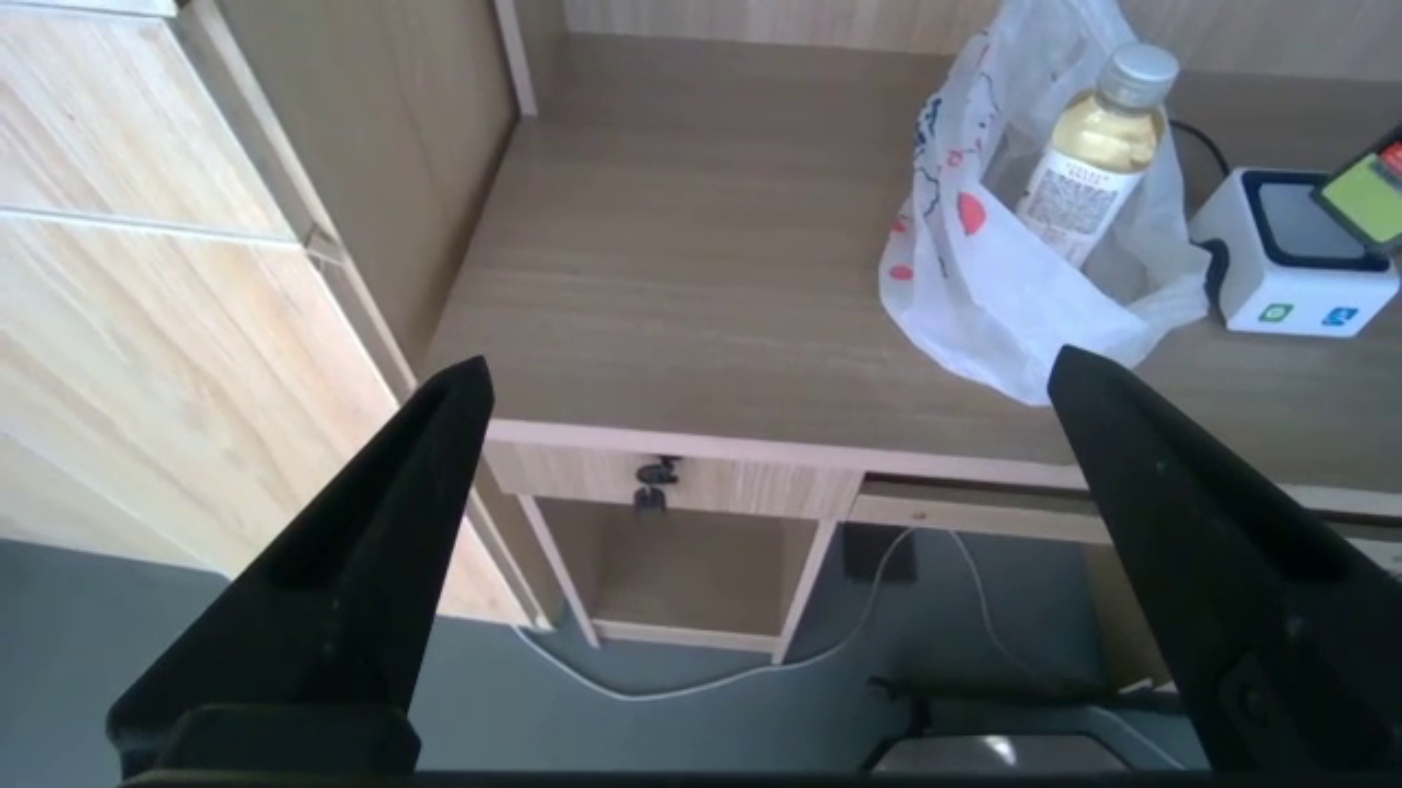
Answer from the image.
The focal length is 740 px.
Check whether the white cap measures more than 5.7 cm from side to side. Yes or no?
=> No
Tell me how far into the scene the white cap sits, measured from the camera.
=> About 39.9 cm
